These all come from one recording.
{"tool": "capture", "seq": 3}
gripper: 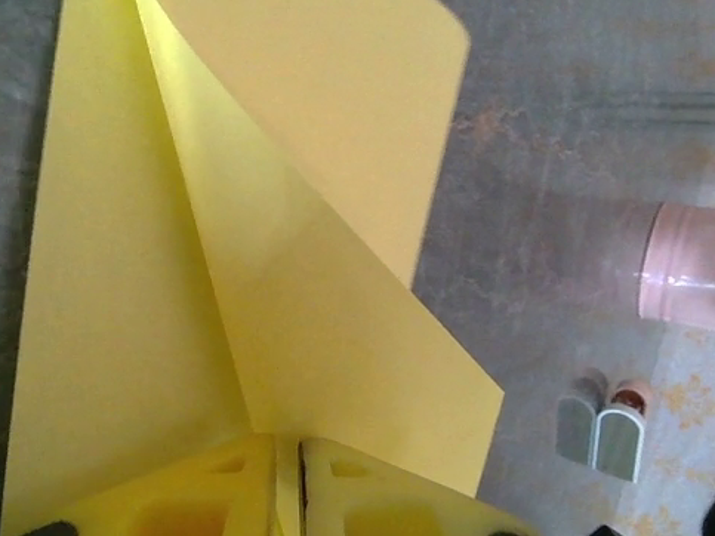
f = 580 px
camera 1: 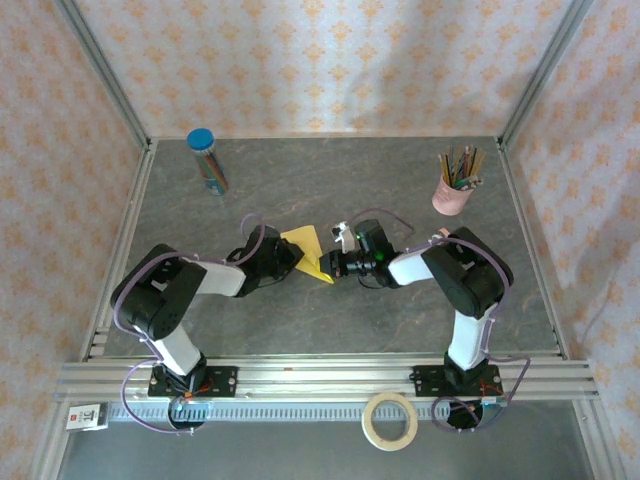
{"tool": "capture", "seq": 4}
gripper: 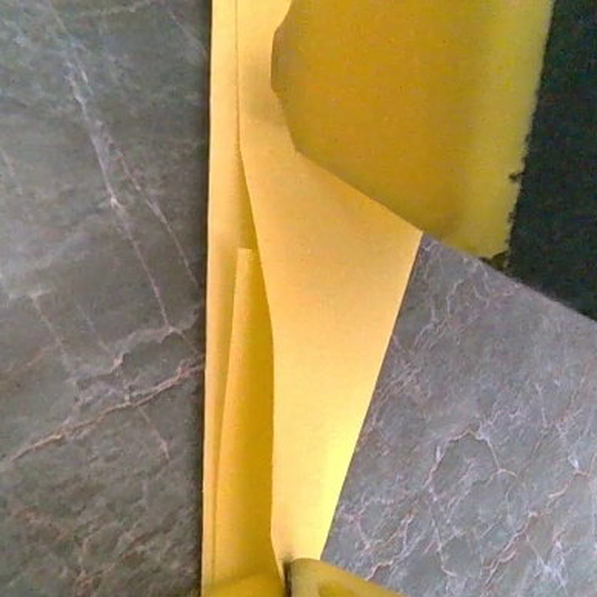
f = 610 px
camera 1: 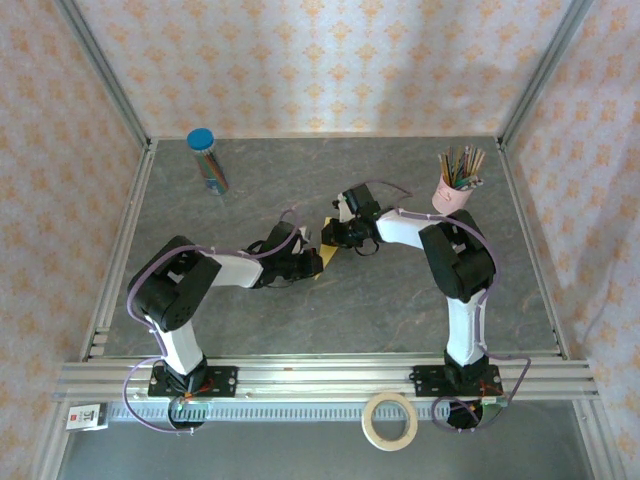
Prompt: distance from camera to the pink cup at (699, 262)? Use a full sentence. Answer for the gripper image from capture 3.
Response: From the lens, the pink cup at (699, 262) is about 396 millimeters away.

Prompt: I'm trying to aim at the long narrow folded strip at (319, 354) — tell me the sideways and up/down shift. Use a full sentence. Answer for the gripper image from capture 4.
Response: To center the long narrow folded strip at (319, 354) on the tool axis, the gripper moves 4 millimeters to the right and 30 millimeters up.

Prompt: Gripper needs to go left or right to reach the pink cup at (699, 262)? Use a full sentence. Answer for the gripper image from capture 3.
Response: The pink cup at (699, 262) is positioned to the gripper's right.

